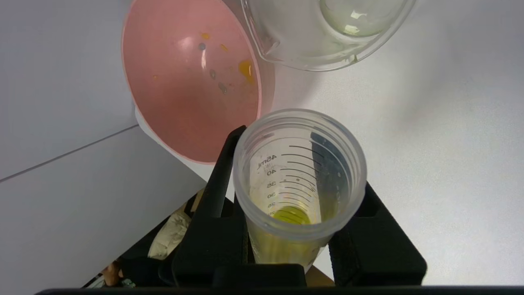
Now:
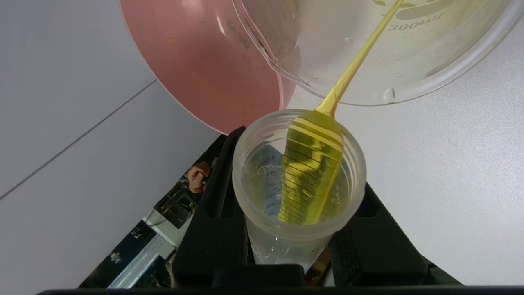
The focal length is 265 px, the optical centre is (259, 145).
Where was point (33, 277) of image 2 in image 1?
out of view
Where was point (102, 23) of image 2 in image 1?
[92, 61]
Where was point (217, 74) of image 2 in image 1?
[194, 113]
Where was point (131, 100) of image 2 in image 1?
[94, 144]
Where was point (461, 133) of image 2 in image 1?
[403, 164]
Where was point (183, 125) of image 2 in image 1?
[139, 189]
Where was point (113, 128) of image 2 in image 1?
[65, 171]
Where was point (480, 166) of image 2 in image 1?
[423, 195]
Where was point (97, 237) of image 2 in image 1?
out of view
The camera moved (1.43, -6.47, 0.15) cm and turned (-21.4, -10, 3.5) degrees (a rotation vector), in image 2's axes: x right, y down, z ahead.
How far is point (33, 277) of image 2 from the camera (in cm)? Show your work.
Match in image 1: out of view, so can't triangulate
Depth ≈ 41.6 cm
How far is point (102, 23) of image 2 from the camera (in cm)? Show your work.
Match in image 1: (92, 61)
Lens distortion: small
Corrected for the turn = (92, 61) rotated by (21.4, 10, -3.5) degrees = (117, -42)
Disparity in y = -42 - 23 = -65 px
Pixels from centre = -42 - 145 = -187 px
Depth = (focal length · move down - pixels from centre · move ahead) / disparity = (265 · (-6.47) - (-187) · 0.15) / (-65) = (-1714.55 - (-28.05)) / (-65) = -1686.5 / (-65) = 25.9 cm
